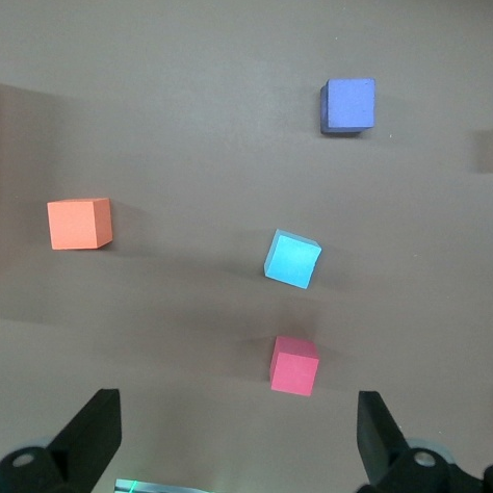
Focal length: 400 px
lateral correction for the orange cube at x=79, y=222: left
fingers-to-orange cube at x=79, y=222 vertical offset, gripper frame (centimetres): 6.4 up
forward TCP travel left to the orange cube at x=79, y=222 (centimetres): 36.6
